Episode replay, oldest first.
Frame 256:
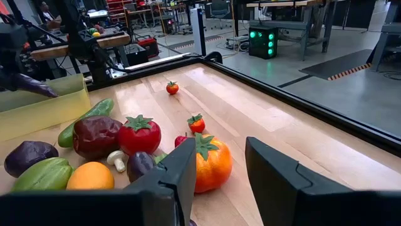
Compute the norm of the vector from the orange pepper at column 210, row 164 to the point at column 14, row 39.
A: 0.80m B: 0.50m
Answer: B
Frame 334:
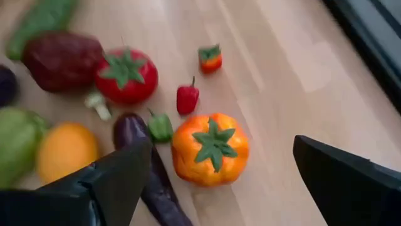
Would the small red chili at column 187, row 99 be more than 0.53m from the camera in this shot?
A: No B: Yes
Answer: A
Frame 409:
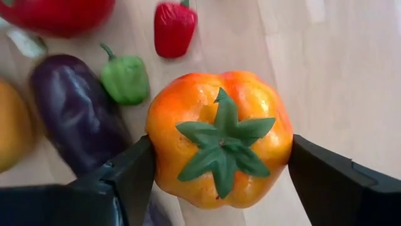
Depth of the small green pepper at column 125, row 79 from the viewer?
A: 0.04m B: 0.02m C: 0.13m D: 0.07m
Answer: C
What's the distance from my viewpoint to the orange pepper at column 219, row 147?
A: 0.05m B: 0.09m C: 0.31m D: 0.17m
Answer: B
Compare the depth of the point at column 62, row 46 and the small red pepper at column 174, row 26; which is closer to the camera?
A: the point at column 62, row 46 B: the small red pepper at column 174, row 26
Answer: B
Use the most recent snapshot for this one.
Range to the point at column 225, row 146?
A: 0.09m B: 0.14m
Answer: A
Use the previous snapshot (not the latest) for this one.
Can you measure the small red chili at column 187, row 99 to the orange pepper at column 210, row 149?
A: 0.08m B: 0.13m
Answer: A
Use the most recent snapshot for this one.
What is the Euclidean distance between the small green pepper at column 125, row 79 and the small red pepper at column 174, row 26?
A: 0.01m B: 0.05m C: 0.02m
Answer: B
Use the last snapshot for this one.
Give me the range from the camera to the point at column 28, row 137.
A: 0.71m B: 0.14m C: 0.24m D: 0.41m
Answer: B
